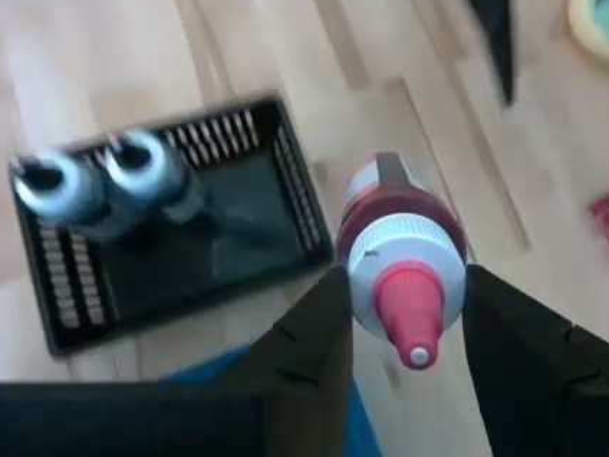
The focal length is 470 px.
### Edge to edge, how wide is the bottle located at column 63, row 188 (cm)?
around 3.2 cm

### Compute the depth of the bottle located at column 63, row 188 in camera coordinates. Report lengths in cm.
around 21.3 cm

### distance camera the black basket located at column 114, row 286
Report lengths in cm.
around 29.4 cm

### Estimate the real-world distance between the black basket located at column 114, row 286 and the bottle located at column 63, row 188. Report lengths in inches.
around 4.0 in

